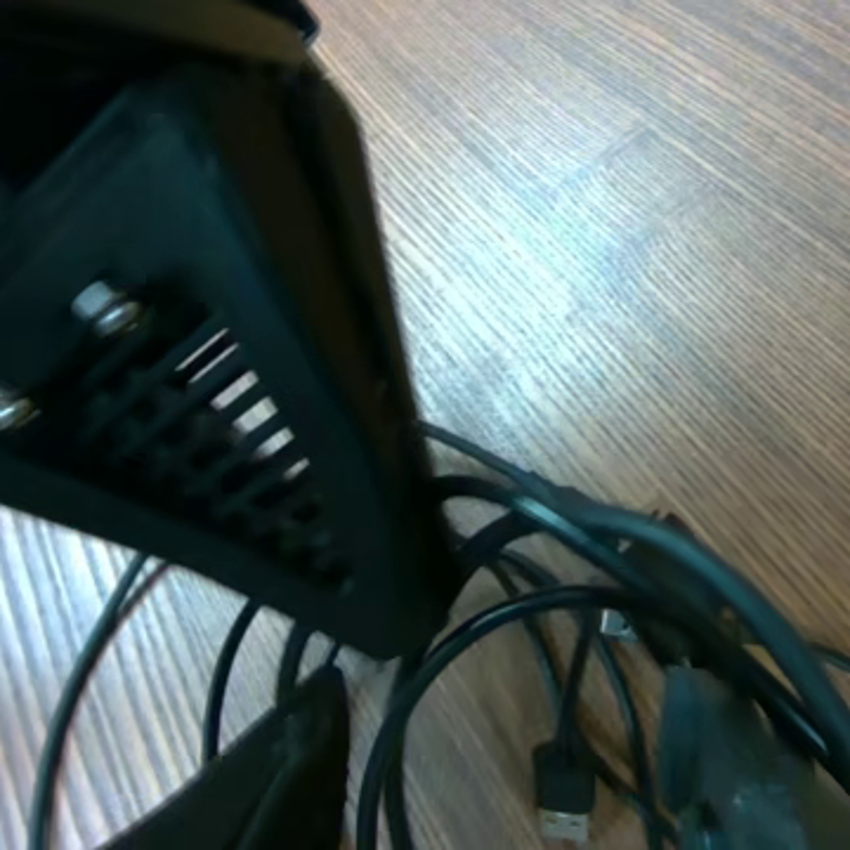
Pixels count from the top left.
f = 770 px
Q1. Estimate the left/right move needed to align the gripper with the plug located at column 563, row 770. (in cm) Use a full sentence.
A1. The side offset from the fingertips to the plug located at column 563, row 770 works out to 1.1 cm to the right.

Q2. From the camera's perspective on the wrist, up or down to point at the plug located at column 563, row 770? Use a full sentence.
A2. In the wrist camera frame, the gripper points at the plug located at column 563, row 770 by going down.

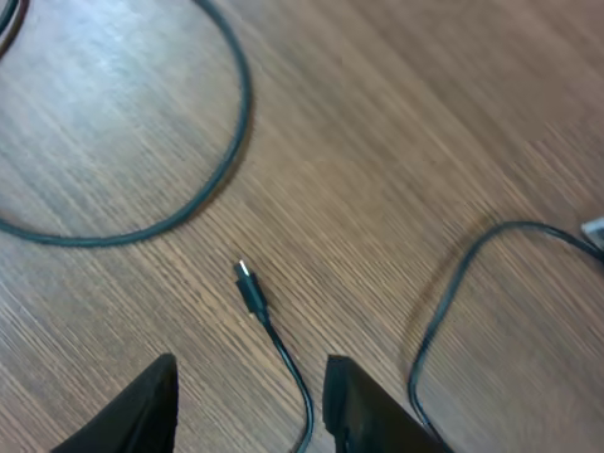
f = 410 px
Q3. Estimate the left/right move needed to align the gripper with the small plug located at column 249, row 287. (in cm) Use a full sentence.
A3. The side offset from the fingertips to the small plug located at column 249, row 287 works out to 0.4 cm to the left.

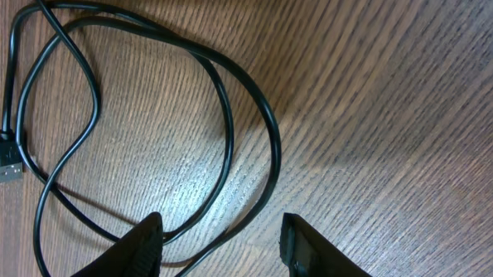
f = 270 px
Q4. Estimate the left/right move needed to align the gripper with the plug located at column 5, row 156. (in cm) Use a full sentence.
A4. The side offset from the fingertips to the plug located at column 5, row 156 works out to 12.4 cm to the left.

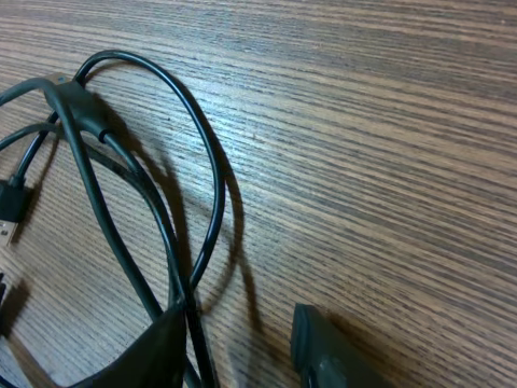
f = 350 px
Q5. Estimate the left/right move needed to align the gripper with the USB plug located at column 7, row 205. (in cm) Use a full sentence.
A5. The side offset from the fingertips to the USB plug located at column 7, row 205 works out to 10.3 cm to the left.

